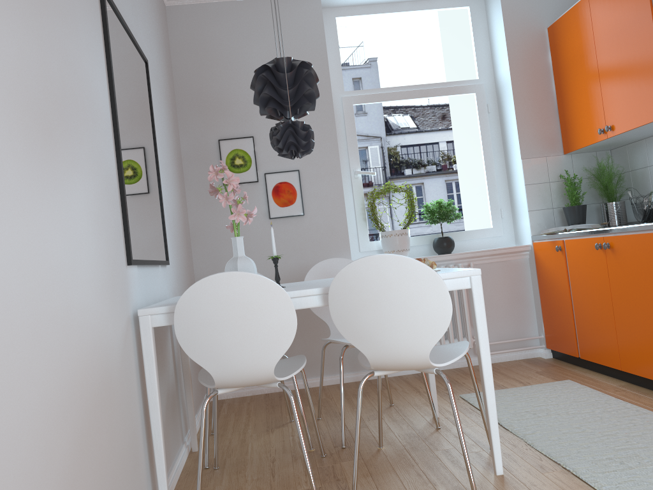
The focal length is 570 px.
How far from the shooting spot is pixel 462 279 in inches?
83.6

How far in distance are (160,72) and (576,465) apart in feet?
9.60

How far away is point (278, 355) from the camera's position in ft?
6.63

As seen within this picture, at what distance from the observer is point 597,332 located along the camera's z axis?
3310 millimetres

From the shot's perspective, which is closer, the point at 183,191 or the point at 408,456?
the point at 408,456

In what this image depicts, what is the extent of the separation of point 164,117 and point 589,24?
2712 mm

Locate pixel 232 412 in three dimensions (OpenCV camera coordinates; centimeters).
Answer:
(-47, 107, 347)

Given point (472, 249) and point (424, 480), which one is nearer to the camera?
point (424, 480)

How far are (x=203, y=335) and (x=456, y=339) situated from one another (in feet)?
7.92

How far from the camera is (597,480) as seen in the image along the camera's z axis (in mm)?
1950

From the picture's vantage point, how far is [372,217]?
418 centimetres

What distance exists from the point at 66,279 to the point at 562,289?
317 cm

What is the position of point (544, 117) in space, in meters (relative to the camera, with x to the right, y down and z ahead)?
(1.69, -0.87, 4.05)

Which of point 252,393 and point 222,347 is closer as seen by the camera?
point 222,347

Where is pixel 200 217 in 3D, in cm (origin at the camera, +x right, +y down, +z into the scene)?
(-76, -14, 392)

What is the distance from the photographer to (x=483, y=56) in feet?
14.2

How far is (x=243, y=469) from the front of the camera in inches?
97.2

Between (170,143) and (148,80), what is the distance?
2.10 ft

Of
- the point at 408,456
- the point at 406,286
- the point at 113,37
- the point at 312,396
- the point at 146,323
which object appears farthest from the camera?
the point at 312,396

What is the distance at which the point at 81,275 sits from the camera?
5.07ft

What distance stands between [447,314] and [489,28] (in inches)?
124

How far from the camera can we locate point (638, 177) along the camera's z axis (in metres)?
3.81

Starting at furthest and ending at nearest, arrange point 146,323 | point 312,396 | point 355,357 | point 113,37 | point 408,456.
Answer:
point 355,357 → point 312,396 → point 408,456 → point 113,37 → point 146,323
